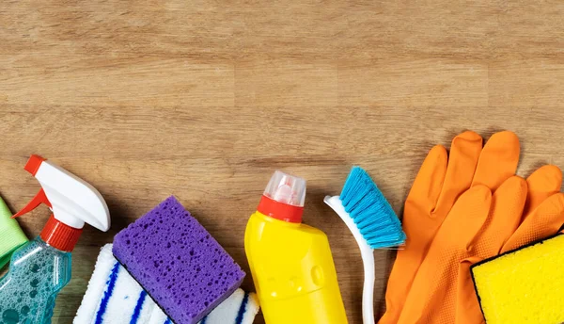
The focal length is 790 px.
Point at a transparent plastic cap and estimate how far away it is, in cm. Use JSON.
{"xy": [286, 189], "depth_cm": 70.2}
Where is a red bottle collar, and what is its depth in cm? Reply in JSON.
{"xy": [280, 210], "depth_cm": 69.5}
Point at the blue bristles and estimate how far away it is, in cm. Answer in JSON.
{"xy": [371, 211], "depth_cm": 71.7}
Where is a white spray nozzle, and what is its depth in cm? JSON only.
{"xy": [67, 196], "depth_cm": 69.7}
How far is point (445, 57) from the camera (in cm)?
75.8
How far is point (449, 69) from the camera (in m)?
0.758
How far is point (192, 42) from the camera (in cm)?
74.5
